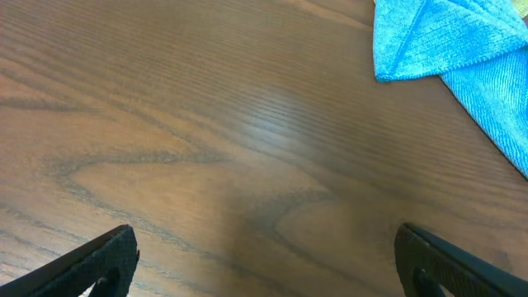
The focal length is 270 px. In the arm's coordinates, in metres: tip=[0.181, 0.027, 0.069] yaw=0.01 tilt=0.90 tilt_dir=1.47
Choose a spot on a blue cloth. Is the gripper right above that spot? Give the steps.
Blue cloth: at (457, 40)
Where the gripper would land: (244, 261)
Gap right in the picture ≈ 0.187 m
Gap up in the picture ≈ 0.188 m
Picture right, in the arm's axes = (cos(yaw), sin(yaw)) = (cos(0.01), sin(0.01)) = (1.000, 0.010)
Picture up, in the arm's axes = (-sin(yaw), cos(yaw)) = (-0.010, 1.000)
Move = gap right * picture right + gap up * picture up = 0.187 * (1.000, 0.010) + 0.188 * (-0.010, 1.000) = (0.185, 0.190) m
Target = tip + move = (0.181, 0.027) + (0.185, 0.190) = (0.366, 0.217) m
Length of the move = sqrt(0.185^2 + 0.190^2) = 0.265 m
Lined up (within 0.02 m)? 0.265 >= 0.02, so no
